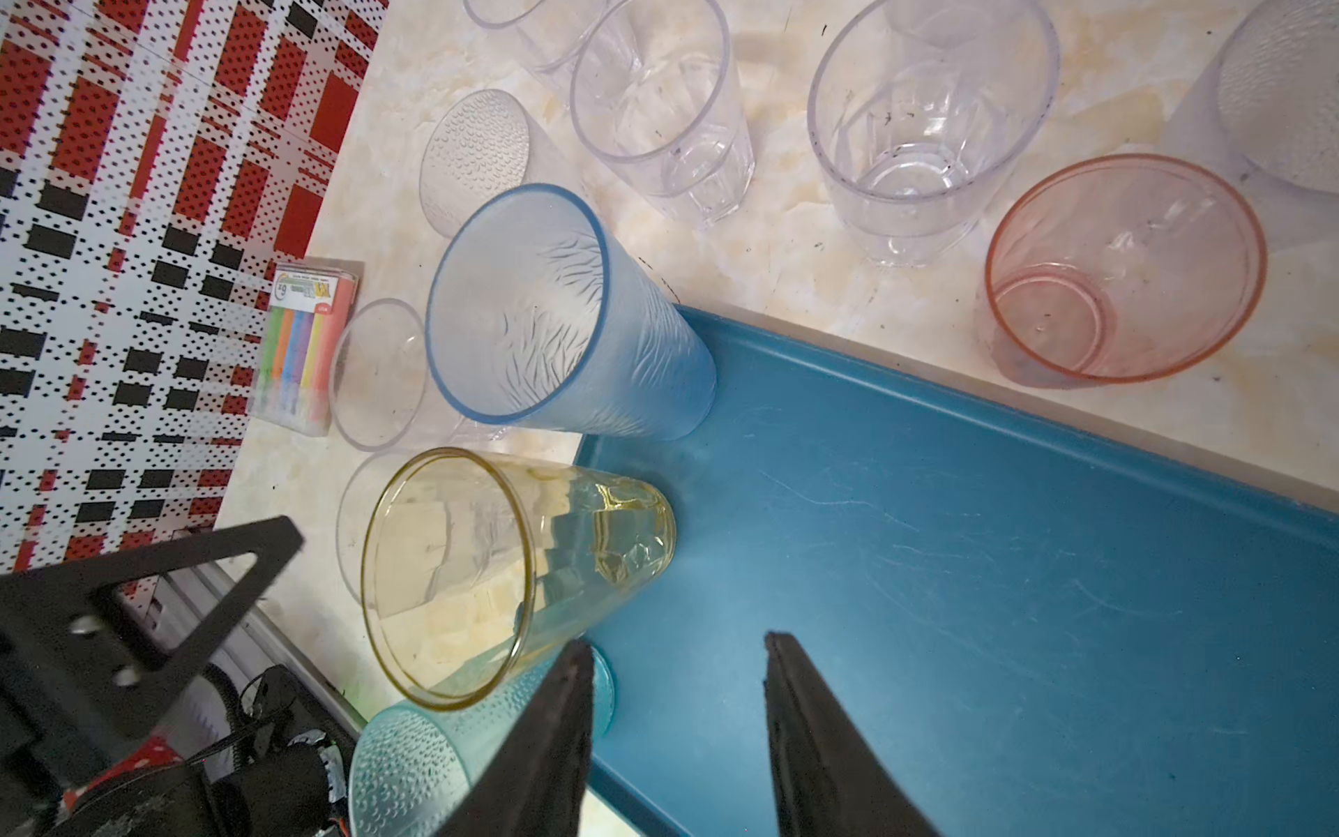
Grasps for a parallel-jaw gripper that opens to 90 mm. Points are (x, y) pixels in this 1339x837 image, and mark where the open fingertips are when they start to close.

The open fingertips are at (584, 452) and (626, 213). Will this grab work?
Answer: Yes

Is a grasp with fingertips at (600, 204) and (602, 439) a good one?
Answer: Yes

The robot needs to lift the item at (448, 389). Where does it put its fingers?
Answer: [[596, 439], [596, 206]]

